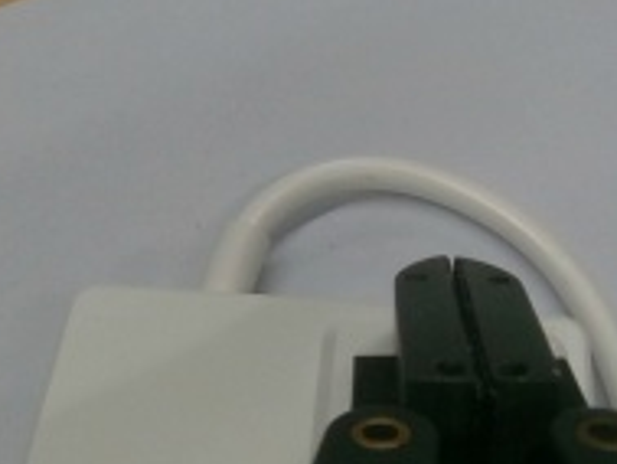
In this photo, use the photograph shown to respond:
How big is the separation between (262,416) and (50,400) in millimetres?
33

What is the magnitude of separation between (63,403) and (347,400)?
0.146ft

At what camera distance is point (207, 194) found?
0.16 meters

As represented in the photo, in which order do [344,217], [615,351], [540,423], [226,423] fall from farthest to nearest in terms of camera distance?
[344,217], [615,351], [226,423], [540,423]

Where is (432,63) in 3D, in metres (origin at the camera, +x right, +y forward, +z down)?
(0.031, 0.176, -0.041)

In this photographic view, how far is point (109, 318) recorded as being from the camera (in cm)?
11.7

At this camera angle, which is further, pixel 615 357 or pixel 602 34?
pixel 602 34

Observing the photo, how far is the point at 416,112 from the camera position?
16.8 centimetres

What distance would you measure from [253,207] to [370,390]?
0.07 m

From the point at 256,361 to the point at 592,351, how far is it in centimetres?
6.5

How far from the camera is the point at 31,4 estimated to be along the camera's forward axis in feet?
0.64

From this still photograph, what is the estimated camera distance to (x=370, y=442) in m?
0.07

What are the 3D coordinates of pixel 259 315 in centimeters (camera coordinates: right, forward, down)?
(-0.8, 11.6, 1.4)

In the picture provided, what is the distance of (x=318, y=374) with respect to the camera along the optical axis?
0.11 meters

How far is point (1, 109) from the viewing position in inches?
6.94

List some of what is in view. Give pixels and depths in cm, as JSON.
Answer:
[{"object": "flat white power strip", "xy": [177, 442], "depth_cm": 10.6}]

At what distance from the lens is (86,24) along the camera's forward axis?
18.9cm

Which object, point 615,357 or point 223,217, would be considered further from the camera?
point 223,217
